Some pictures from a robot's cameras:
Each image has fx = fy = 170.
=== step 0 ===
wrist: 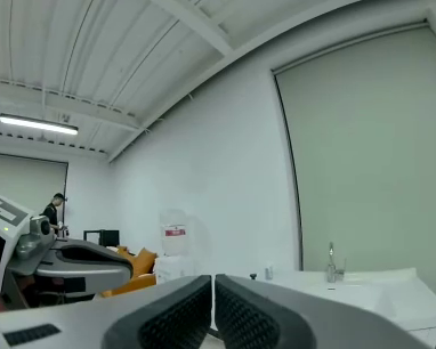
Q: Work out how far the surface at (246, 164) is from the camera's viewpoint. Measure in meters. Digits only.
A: 1.45
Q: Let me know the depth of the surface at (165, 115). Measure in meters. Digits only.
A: 2.52
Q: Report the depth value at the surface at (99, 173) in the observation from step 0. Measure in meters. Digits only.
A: 3.78
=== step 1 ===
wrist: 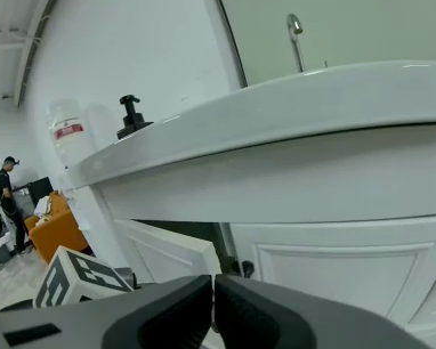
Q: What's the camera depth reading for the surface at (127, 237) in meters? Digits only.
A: 0.33
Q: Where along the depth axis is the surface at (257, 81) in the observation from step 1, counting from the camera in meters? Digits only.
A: 0.71
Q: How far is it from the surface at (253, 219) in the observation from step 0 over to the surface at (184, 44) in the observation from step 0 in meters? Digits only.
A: 1.83
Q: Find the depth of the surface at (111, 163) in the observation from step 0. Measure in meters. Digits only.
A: 4.04
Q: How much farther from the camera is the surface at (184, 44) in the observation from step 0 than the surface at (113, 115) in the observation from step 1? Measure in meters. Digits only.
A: 0.60
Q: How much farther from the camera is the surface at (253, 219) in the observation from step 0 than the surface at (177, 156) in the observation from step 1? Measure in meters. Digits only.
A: 1.13
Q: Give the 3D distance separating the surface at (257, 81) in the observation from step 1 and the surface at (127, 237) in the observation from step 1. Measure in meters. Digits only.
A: 0.76
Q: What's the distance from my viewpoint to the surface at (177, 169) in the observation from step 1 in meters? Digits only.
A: 0.22
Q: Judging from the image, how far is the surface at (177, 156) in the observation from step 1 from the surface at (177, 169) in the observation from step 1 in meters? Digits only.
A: 0.04
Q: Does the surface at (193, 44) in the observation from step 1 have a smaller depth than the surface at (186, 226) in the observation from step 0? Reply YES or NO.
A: YES
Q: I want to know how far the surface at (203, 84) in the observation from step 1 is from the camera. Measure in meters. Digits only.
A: 0.67
